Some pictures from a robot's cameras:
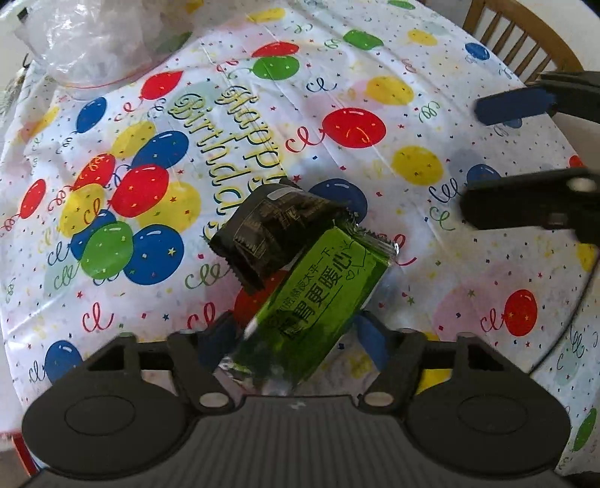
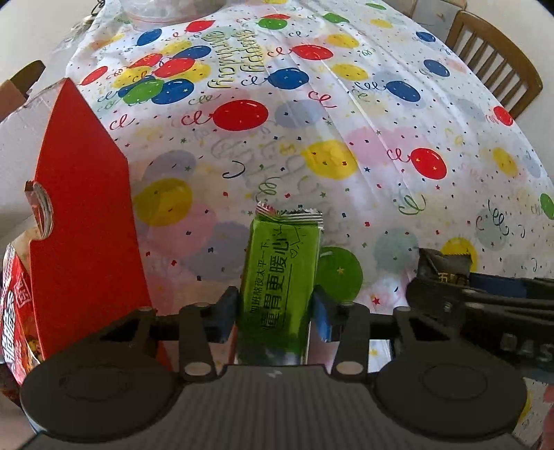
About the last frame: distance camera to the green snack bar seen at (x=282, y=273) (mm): 146
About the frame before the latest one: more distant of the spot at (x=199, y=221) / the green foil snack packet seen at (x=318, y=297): spot at (x=199, y=221)
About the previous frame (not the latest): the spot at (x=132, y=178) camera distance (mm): 188
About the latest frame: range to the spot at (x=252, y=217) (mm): 185
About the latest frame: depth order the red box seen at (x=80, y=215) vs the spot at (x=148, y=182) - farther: spot at (x=148, y=182)
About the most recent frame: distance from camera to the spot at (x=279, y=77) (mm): 242
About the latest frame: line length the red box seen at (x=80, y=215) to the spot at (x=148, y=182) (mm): 96
